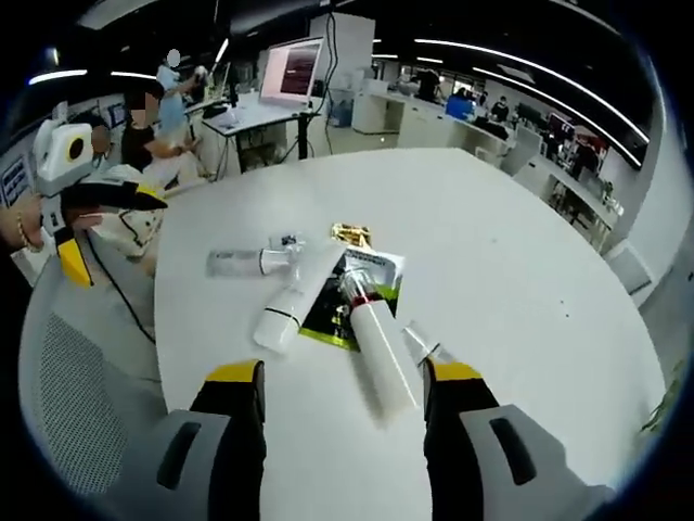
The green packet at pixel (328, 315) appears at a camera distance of 26.6 cm.
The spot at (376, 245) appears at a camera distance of 36.5 cm.
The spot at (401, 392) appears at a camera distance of 17.5 cm.
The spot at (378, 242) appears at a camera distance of 37.0 cm.
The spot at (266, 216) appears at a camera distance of 40.2 cm.
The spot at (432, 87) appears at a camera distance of 342.0 cm.
